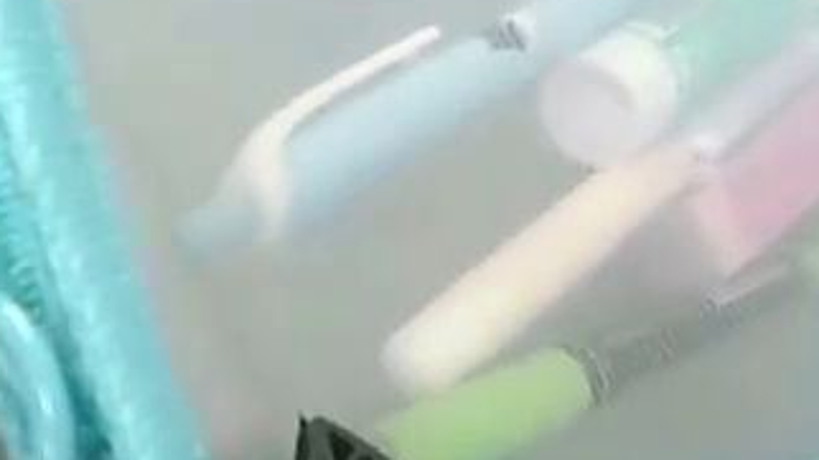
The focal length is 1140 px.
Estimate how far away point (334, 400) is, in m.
0.20
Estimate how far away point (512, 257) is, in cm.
21.8
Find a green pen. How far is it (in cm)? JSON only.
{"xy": [454, 433], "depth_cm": 20.3}
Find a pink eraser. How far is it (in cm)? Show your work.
Pixel: (746, 204)
Edges: (754, 140), (813, 210)
Size in pixels = √((813 - 754)² + (210 - 140)²) = 92 px
Real size ≈ 1.9 cm
Distance from the camera = focal length × real size / size in pixels = 1140 × 1.9 / 92 = 23.5 cm
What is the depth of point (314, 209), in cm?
20.7
